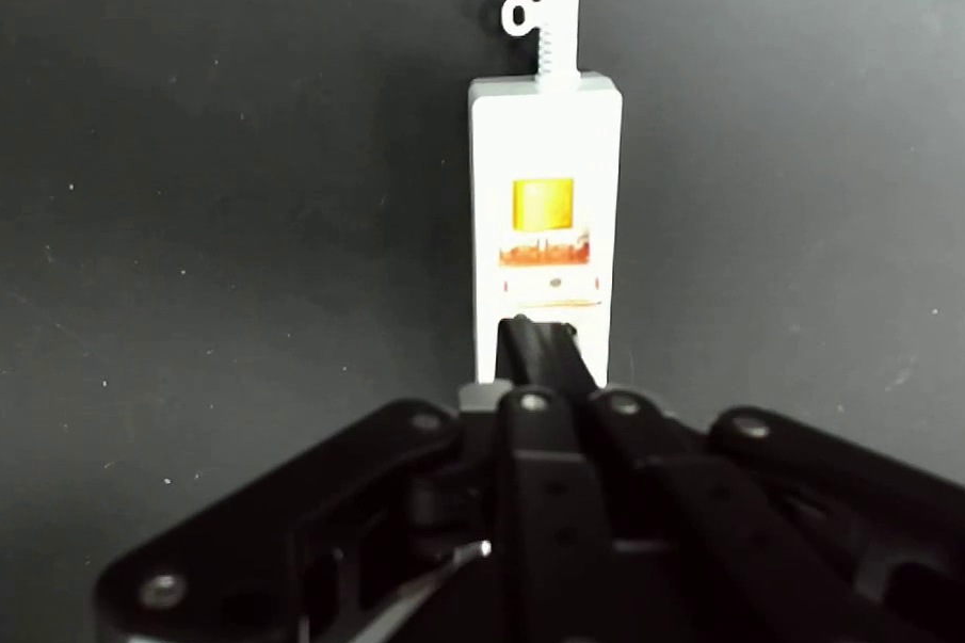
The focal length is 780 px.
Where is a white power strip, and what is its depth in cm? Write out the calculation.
Location: (548, 114)
Edges: (470, 141), (618, 141)
Size in pixels = 618 - 470 = 148 px
Actual size ≈ 4.9 cm
Distance = focal length · actual size / size in pixels = 780 · 4.9 / 148 = 25.8 cm
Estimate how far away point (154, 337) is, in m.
0.35
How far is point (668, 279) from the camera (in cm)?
32.7
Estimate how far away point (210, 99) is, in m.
0.30
